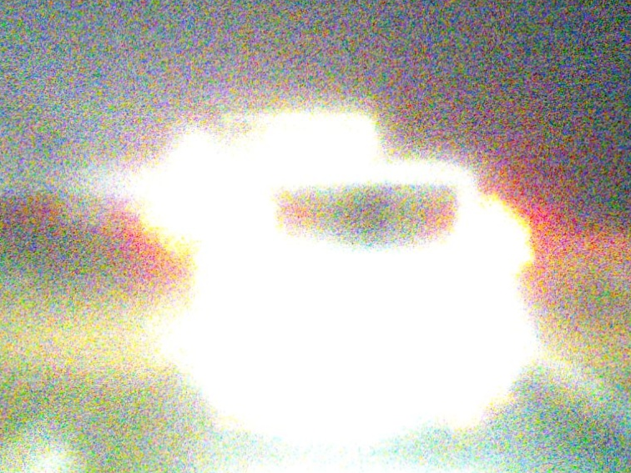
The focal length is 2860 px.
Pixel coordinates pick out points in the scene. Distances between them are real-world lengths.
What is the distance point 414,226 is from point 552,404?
1241 millimetres

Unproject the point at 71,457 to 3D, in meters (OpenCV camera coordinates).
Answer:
(-1.46, 1.32, 17.09)

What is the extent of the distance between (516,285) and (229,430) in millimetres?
1780

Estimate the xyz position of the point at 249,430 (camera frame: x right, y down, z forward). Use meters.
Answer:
(-0.37, 1.06, 15.74)

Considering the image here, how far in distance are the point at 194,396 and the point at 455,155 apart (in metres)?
1.97

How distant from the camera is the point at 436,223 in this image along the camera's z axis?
15841 mm

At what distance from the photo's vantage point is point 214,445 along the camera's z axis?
51.6 feet

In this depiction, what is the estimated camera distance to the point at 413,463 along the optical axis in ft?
51.8

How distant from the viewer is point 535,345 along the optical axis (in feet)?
52.3

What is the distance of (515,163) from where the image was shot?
16.1 metres

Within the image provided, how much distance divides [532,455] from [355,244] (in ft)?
4.93

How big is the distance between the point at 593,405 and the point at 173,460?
2344 millimetres

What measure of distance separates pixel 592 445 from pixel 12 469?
324 cm

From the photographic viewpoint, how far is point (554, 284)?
16.0m

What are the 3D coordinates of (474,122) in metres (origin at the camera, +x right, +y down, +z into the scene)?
(0.88, -0.63, 15.90)

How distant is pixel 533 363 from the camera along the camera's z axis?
15.9 metres

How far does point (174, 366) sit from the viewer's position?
15.8 metres

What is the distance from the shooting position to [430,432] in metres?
15.9
